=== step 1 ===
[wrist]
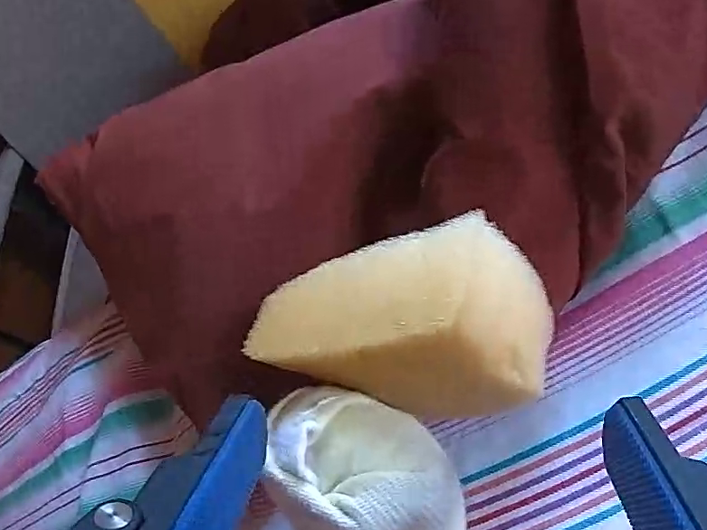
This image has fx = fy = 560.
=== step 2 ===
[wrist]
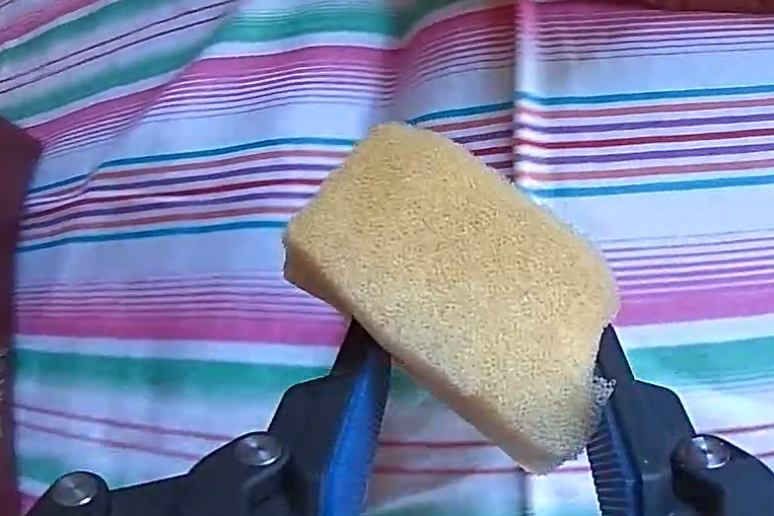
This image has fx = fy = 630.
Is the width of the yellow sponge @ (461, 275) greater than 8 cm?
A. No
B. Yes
A
